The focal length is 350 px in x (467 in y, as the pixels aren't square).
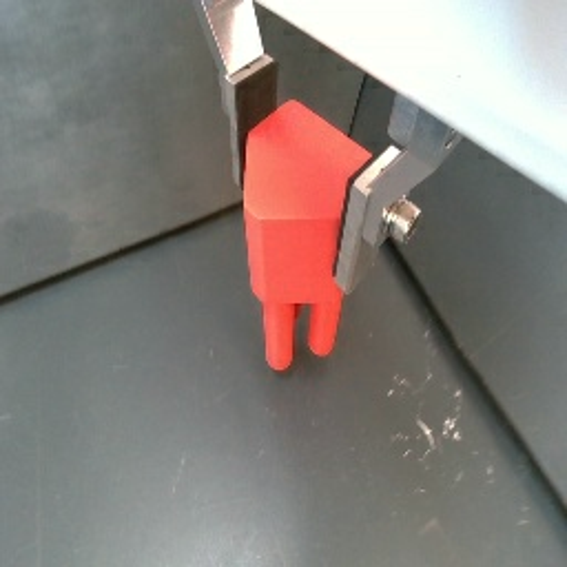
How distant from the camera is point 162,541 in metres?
0.175

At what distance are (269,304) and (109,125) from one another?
0.546 feet

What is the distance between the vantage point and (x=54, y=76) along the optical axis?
0.764 ft

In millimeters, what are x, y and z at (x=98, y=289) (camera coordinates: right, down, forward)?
(-130, 2, 252)

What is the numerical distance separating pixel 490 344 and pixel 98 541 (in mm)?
230

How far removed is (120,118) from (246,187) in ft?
0.530

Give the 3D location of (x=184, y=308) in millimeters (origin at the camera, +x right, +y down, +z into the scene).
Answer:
(-64, 12, 242)

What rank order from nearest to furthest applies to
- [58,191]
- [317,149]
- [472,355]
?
[317,149]
[472,355]
[58,191]

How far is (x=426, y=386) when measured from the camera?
0.694 ft

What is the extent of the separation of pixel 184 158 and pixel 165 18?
0.074 meters

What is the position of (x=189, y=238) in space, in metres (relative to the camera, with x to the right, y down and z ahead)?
(-0.069, -0.028, 0.273)

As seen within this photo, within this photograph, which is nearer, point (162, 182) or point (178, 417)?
point (178, 417)

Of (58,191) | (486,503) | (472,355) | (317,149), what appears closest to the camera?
(317,149)

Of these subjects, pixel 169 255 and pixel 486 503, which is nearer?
pixel 486 503

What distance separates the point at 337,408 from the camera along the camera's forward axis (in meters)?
0.206

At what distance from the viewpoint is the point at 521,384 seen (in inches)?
7.40

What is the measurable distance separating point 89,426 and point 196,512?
7.7 centimetres

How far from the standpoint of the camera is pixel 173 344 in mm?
229

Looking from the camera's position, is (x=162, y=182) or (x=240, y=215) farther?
(x=240, y=215)

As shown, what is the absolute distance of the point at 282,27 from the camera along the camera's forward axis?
26.8cm

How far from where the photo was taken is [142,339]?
231 mm

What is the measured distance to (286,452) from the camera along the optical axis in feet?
0.639

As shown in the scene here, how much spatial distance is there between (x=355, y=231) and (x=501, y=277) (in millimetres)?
137
